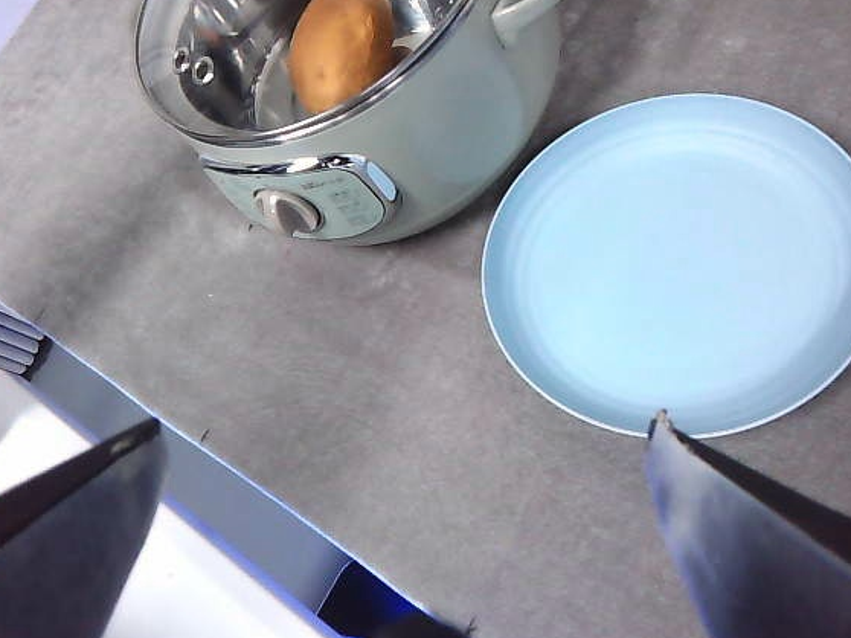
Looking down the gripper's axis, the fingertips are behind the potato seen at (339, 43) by 32.6 cm.
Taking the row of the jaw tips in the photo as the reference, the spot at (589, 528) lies below it.
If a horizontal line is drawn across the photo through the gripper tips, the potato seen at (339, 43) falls above it.
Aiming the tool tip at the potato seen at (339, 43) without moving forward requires 4.1 cm to the left and 6.9 cm up.
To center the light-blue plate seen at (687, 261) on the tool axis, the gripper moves 15.4 cm to the right and 4.3 cm down.
